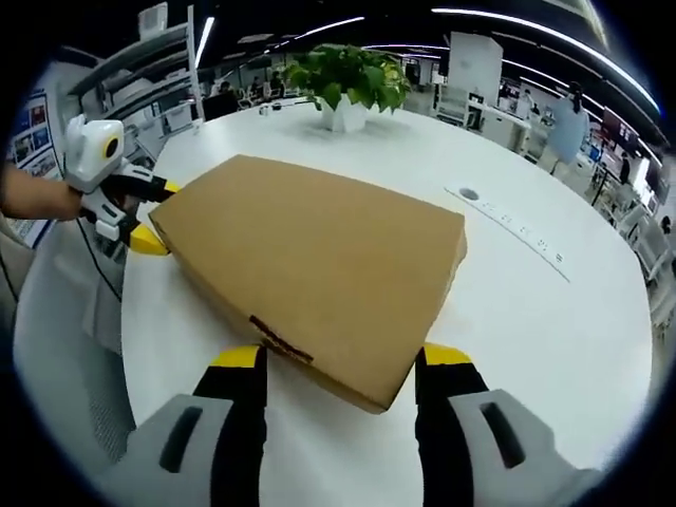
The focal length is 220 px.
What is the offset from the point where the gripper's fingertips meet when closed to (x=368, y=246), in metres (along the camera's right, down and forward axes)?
(0.006, -0.057, 0.009)

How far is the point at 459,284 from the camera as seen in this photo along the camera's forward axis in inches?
8.78

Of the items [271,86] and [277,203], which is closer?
[277,203]

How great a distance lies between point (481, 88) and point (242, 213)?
5.76 meters

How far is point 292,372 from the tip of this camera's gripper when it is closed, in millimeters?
82

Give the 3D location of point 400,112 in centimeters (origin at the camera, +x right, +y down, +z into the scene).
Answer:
(29.8, -66.3, 90.2)

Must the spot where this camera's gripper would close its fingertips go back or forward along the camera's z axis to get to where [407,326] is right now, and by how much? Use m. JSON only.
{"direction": "back", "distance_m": 0.029}

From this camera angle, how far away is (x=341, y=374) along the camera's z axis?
3.36 inches

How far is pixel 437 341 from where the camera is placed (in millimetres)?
180

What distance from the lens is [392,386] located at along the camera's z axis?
0.08 metres

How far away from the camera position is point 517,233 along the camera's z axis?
0.28 meters

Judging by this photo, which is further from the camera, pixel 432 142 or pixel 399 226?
pixel 432 142

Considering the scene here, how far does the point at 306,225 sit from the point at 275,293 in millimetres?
57

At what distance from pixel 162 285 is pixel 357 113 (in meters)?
0.66

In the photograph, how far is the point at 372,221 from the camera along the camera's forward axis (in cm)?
15.2

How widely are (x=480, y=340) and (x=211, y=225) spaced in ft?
0.89

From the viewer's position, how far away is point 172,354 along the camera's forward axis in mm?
166

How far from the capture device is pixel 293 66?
1.630 ft

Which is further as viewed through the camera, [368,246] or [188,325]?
[188,325]

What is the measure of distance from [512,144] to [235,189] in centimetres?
326.5

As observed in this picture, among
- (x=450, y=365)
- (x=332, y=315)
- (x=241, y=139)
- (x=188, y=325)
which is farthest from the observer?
(x=241, y=139)

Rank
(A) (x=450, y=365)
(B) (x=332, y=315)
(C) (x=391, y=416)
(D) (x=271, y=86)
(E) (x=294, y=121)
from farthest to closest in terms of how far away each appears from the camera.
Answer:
1. (D) (x=271, y=86)
2. (E) (x=294, y=121)
3. (C) (x=391, y=416)
4. (B) (x=332, y=315)
5. (A) (x=450, y=365)

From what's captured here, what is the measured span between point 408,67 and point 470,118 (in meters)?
3.39

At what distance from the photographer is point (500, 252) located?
10.00 inches

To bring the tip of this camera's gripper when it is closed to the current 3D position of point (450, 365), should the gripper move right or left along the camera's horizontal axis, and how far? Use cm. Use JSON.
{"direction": "right", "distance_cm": 3.8}

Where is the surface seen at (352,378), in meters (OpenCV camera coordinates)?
(0.006, 0.055, 0.084)

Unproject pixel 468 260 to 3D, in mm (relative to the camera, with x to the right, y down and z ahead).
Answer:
(163, 14, 247)
